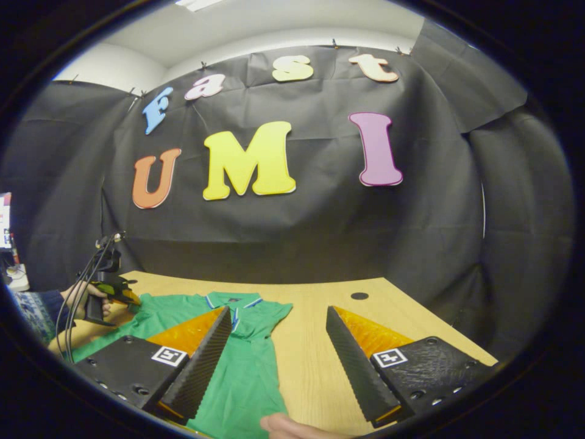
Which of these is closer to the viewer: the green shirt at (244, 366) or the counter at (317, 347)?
the green shirt
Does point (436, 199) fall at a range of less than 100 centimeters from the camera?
yes
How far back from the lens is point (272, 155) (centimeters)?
63.7 centimeters
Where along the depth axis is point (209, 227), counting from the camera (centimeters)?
64.8 centimeters
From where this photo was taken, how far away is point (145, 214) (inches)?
26.9 inches
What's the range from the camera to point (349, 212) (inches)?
23.6 inches
